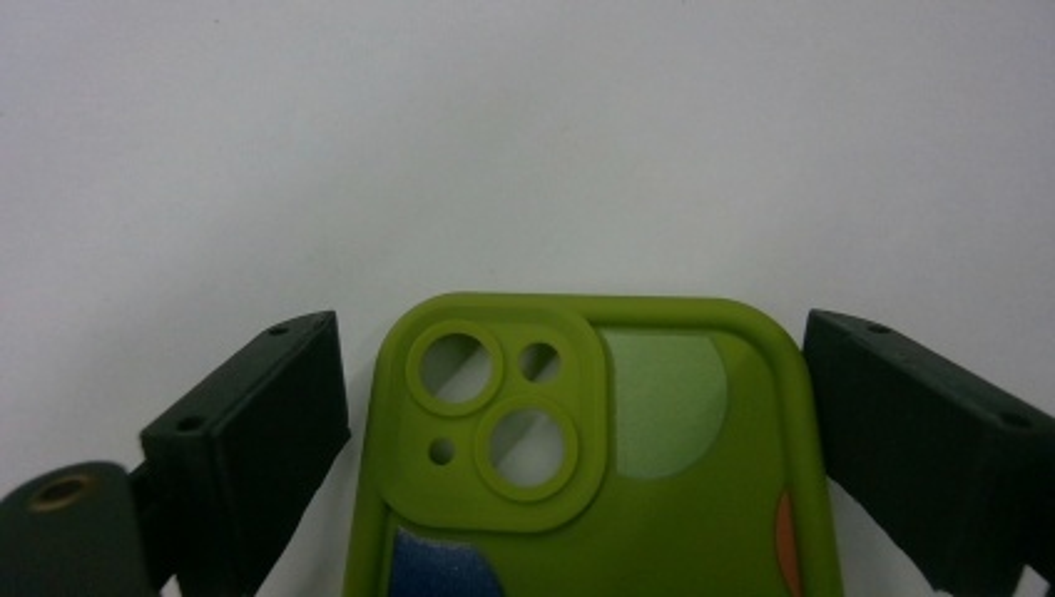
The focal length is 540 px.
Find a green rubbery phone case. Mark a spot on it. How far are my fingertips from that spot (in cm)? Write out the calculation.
Where the fingertips would meet: pixel (572, 334), depth ≈ 11.4 cm
Green rubbery phone case: pixel (590, 451), depth ≈ 8.6 cm
Ahead = object depth − fingertip depth = 8.6 − 11.4 = -2.8 cm
Right of the fingertips ≈ 0.1 cm
Down from the fingertips ≈ 1.7 cm
Straight-line distance = √(ahead² + right² + down²) = √((-2.8)² + 0.1² + 1.7²) = 3.3 cm
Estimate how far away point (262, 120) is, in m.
0.14
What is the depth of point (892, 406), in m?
0.07
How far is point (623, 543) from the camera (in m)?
0.08
